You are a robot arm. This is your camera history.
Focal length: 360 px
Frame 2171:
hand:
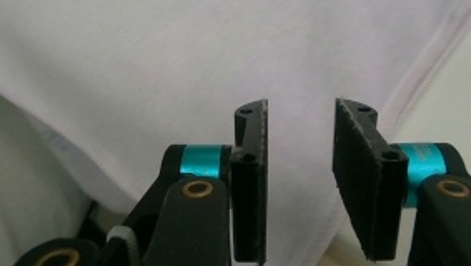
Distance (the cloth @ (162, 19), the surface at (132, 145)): 87 millimeters
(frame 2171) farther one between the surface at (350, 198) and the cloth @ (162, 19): the cloth @ (162, 19)
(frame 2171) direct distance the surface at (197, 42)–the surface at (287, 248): 125 millimeters
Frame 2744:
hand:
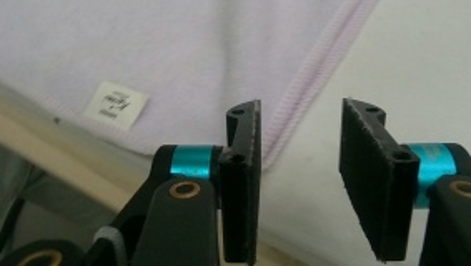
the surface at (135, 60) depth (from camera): 193 millimeters
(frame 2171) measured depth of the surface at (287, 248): 116 millimeters
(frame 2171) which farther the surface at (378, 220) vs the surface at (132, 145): the surface at (132, 145)
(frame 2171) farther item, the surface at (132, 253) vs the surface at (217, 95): the surface at (217, 95)
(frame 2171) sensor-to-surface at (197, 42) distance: 198 millimeters
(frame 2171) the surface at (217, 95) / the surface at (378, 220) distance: 117 millimeters
